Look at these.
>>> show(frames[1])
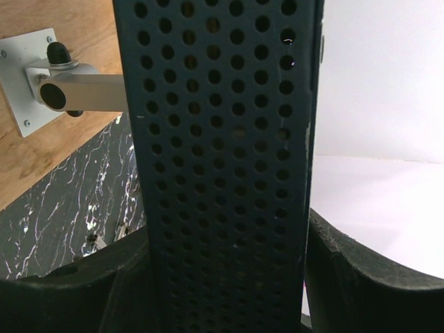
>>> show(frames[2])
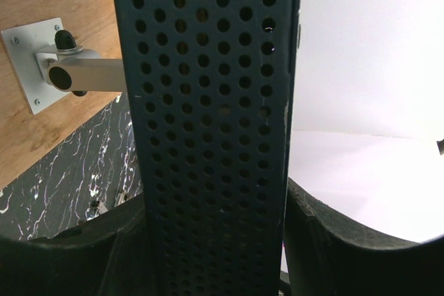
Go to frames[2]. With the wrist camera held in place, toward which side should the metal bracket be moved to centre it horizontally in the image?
right
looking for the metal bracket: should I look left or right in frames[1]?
left
